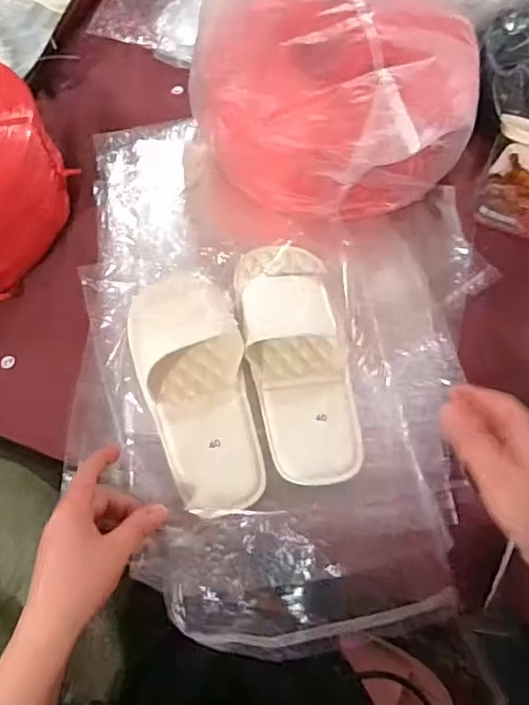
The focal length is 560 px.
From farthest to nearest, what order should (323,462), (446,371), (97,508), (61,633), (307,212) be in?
(307,212) > (446,371) > (323,462) > (97,508) > (61,633)

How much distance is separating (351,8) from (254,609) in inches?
20.93

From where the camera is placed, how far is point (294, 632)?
1.298 feet

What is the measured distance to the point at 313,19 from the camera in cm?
51.4

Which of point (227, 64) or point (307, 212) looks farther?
point (307, 212)

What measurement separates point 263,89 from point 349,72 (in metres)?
0.084

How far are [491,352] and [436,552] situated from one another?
0.673ft

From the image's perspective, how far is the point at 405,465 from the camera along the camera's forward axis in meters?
0.509

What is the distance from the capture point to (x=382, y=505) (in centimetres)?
49.9

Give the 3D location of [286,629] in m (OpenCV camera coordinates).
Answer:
(0.013, 0.187, 0.396)

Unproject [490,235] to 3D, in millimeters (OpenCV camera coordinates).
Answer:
(253, -134, 641)

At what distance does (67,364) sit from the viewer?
569mm

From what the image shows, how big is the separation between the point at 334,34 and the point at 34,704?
591 millimetres

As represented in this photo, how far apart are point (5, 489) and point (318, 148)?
437 mm

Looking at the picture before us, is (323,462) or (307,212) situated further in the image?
(307,212)

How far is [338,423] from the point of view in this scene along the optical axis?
517 mm

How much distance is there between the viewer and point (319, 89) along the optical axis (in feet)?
1.705

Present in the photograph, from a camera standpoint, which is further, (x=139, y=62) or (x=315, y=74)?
(x=139, y=62)

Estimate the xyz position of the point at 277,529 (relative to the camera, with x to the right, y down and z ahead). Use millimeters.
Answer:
(9, 148, 486)

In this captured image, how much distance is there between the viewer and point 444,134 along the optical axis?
20.56 inches

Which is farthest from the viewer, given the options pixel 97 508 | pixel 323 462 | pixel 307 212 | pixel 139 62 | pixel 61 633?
pixel 139 62

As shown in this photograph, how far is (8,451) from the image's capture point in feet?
1.830

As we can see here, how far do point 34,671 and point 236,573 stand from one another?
149 mm
